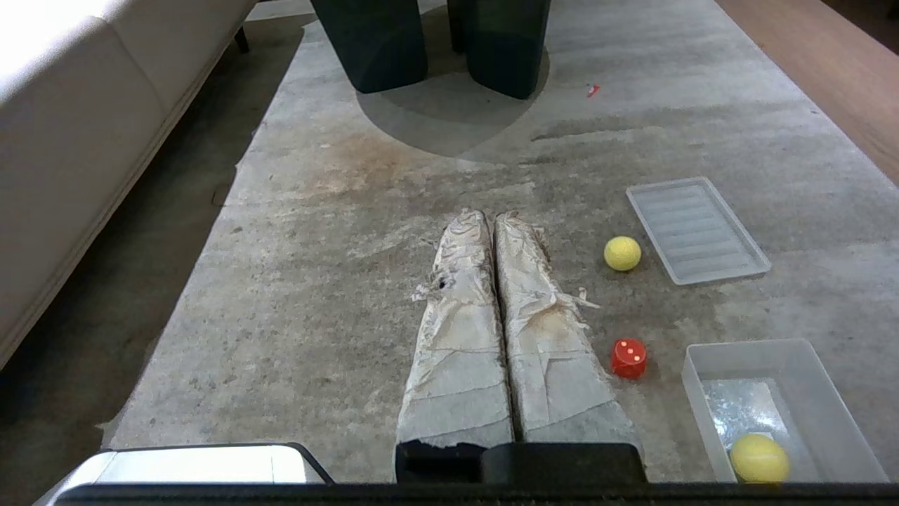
[request] Does the red die surpass 10 cm in width?
[reply] no
[request] Judging from the image, how far is the red die from the ribbed lid?
[reply] From the red die to the ribbed lid it is 37.4 cm.
[request] The red die is how far from the camera?
[reply] The z-distance from the camera to the red die is 69.6 cm.
[request] depth from camera for the ribbed lid
[reply] The distance between the lens and the ribbed lid is 91.0 cm.
[request] What is the depth value of the rug?
[reply] In this image, the depth of the rug is roughly 101.8 cm.
